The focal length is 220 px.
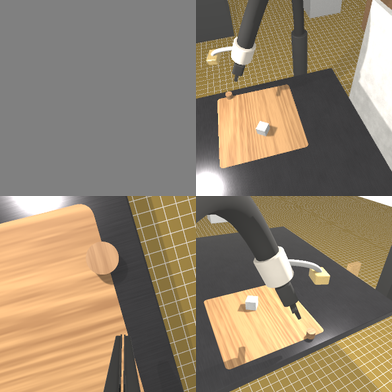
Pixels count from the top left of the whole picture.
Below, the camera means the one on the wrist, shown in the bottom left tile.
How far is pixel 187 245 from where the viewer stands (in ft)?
2.717

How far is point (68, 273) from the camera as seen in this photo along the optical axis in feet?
0.672

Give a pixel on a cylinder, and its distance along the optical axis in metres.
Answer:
[102,258], 0.180 metres

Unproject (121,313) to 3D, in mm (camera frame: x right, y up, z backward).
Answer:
(23, -18, -209)

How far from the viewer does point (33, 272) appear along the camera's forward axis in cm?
20.6

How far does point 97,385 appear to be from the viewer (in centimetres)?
21.9

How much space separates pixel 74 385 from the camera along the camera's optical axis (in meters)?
0.219

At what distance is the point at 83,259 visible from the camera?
203 millimetres

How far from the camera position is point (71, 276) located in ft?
0.673

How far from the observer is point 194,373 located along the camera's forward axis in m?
0.899
